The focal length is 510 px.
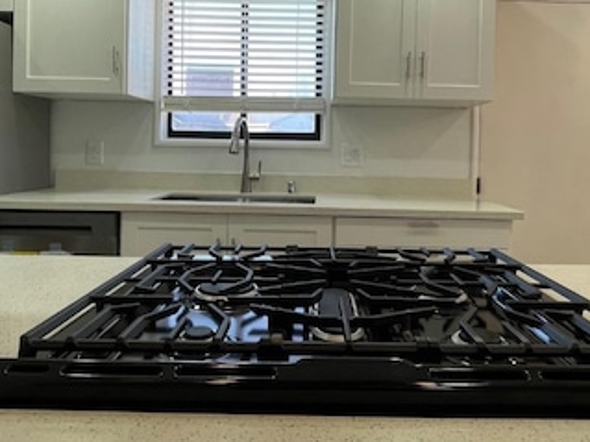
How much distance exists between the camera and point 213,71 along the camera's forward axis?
267cm

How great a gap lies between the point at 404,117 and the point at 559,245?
1102mm

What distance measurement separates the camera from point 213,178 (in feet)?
8.94

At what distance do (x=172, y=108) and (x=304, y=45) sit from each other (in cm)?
78

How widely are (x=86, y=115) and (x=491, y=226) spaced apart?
6.90 ft

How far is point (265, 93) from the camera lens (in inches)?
105

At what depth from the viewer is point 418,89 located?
229 centimetres

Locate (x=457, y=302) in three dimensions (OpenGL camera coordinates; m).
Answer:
(0.23, -0.11, -0.72)

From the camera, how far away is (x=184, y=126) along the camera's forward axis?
9.02 feet

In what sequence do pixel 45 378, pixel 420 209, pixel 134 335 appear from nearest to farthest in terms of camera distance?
pixel 45 378
pixel 134 335
pixel 420 209

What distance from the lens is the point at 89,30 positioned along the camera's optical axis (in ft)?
7.46

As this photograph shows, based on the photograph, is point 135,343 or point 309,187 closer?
point 135,343

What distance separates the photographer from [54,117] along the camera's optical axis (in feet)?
8.86

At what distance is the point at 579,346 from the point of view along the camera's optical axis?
1.72ft

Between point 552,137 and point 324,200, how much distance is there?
1.35 m

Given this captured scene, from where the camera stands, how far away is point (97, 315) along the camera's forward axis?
26.6 inches

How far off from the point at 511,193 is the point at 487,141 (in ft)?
1.03

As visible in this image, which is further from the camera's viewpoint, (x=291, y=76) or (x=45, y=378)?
(x=291, y=76)

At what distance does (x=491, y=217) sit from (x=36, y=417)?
1.90m

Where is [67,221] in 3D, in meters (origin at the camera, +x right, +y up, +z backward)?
(-0.92, 0.02, -2.14)

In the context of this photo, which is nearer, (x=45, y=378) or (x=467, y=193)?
(x=45, y=378)

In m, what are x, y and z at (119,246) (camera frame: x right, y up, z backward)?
(-0.71, -0.09, -2.17)

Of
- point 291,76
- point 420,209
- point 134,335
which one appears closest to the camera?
point 134,335
